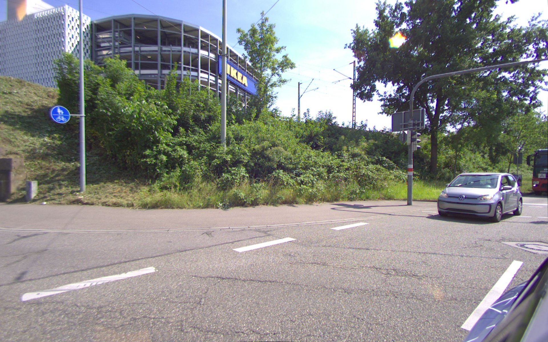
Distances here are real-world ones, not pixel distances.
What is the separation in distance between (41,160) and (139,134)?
158 inches

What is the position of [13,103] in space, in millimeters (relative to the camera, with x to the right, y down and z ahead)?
(-13225, -3175, 14593)

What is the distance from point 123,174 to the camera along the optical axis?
12.8m

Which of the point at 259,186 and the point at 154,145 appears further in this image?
the point at 154,145

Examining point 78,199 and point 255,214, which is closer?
point 255,214

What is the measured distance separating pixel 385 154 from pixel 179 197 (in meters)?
15.9

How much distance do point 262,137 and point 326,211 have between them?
5083 mm

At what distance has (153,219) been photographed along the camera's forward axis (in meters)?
8.29

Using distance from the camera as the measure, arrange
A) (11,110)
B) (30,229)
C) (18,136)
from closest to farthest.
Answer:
(30,229), (18,136), (11,110)

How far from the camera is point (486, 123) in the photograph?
22.1 metres

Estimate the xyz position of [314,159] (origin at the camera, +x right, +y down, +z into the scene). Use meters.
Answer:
(2.21, -0.41, 14.04)

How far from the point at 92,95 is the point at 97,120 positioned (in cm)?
136

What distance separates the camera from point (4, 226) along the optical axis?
7189mm

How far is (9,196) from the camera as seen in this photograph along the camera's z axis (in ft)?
35.7

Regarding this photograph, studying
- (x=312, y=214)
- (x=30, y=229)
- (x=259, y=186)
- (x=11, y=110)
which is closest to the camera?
(x=30, y=229)

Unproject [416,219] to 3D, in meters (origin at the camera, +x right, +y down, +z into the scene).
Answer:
(4.40, 1.51, 8.54)

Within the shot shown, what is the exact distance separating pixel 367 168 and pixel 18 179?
630 inches

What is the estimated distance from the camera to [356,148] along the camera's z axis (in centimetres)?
1784

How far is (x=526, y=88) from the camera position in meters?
24.2

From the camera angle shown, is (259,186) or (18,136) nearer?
(259,186)

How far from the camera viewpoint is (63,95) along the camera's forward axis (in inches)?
555

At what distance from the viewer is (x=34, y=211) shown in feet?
29.2

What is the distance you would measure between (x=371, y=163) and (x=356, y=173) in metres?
2.61
